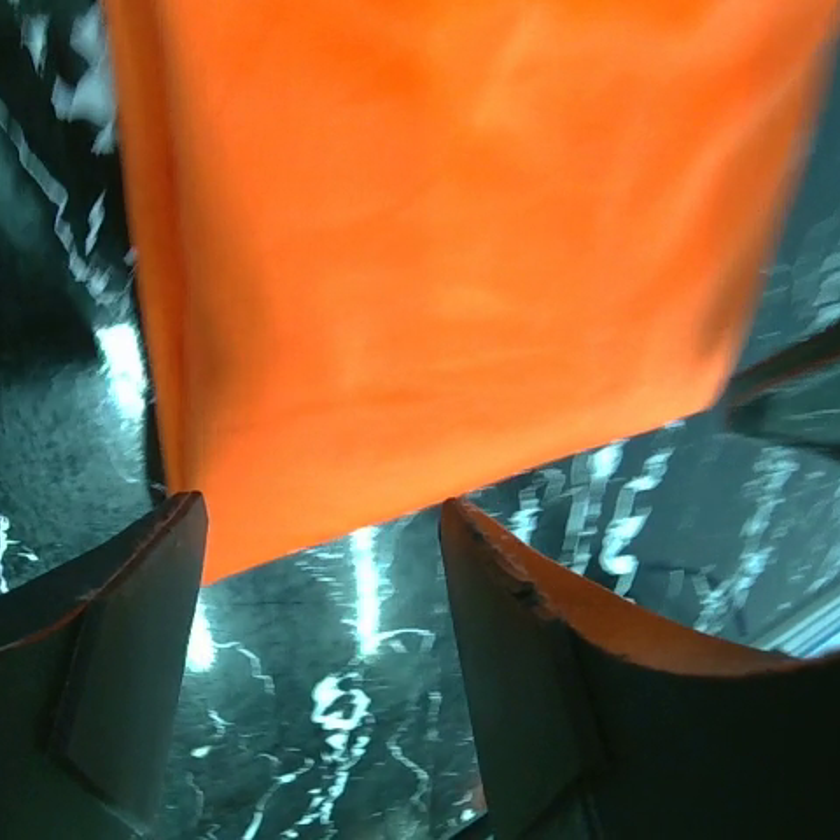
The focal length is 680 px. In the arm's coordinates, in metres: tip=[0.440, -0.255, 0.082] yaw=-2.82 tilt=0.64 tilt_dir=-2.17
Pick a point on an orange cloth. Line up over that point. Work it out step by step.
Orange cloth: at (455, 240)
Going straight down, the gripper lands at: (250, 441)
Error right in the picture ≈ 0.067 m
Error up in the picture ≈ 0.044 m
Picture right, in the arm's axes = (cos(yaw), sin(yaw)) = (cos(-2.82), sin(-2.82)) = (-0.949, -0.316)
Picture up, in the arm's axes = (-sin(yaw), cos(yaw)) = (0.316, -0.949)
Move = error right × picture right + error up × picture up = 0.067 × (-0.949, -0.316) + 0.044 × (0.316, -0.949) = (-0.050, -0.063) m
New position = tip + move = (0.440, -0.255) + (-0.050, -0.063) = (0.390, -0.318) m
Distance to move = √((-0.050)² + (-0.063)²) = 0.080 m
Lined up before moving (within 0.02 m)? 0.080 ≥ 0.02, so no
